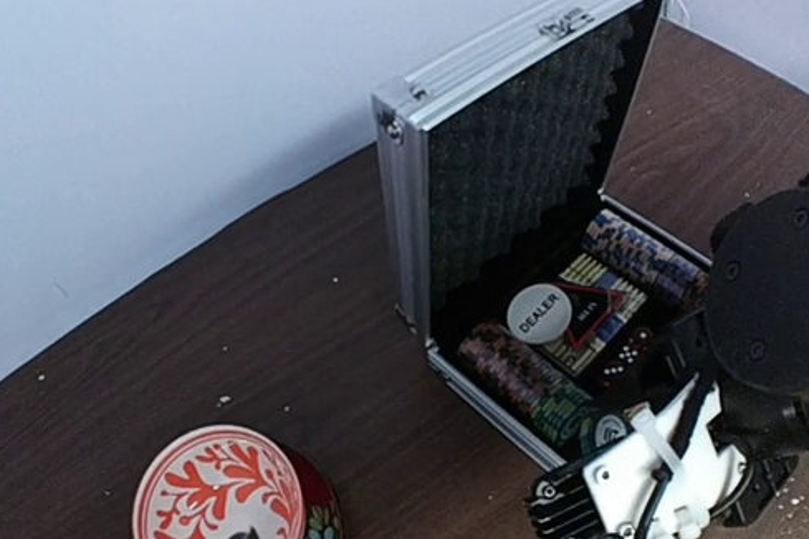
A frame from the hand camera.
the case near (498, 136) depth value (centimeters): 29.5
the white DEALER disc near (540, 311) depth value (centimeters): 38.8
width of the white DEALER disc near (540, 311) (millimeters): 46
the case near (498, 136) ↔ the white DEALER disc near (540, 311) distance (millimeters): 144
